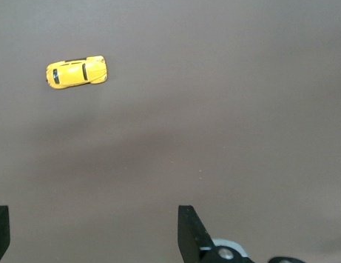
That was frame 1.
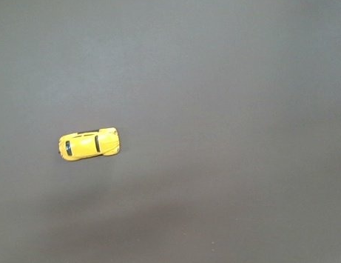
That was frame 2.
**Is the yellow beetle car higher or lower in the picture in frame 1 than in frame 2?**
higher

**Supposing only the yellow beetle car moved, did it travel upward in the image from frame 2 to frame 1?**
yes

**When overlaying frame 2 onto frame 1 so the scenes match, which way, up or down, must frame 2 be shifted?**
up

